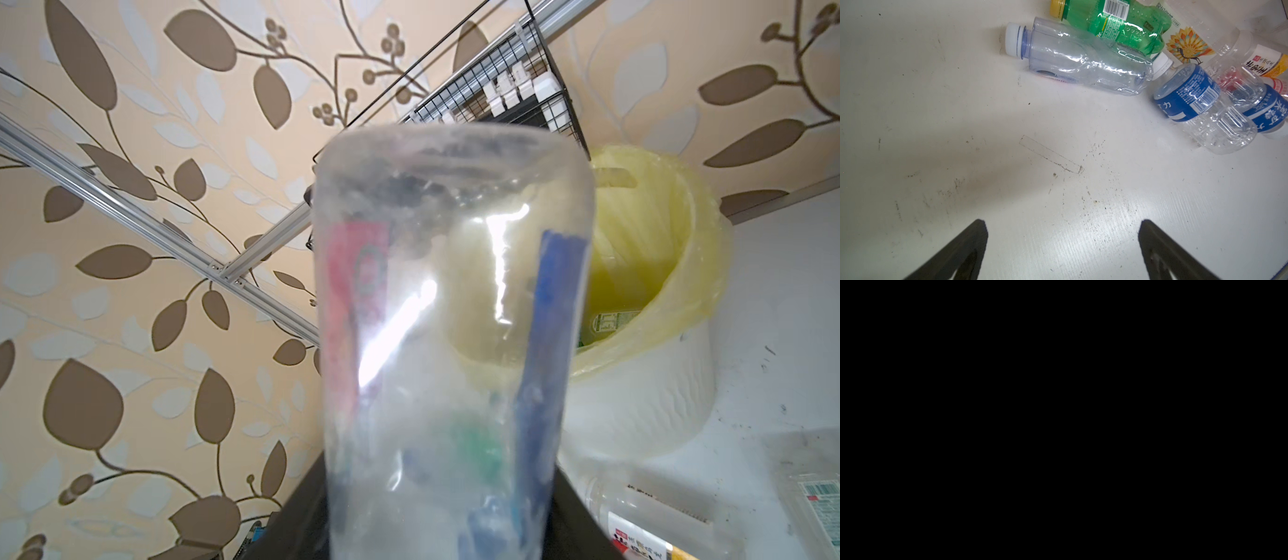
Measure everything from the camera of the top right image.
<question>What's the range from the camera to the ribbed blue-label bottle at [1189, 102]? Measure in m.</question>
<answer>0.201 m.</answer>
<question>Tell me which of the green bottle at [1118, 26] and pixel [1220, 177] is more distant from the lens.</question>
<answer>Pixel [1220, 177].</answer>
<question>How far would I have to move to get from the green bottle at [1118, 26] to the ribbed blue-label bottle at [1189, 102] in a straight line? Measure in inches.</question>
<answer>5.0 in.</answer>
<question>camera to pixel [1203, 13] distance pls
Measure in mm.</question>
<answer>214 mm.</answer>
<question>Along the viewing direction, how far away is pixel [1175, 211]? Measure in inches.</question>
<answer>9.0 in.</answer>
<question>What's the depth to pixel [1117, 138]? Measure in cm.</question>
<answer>22.5 cm.</answer>
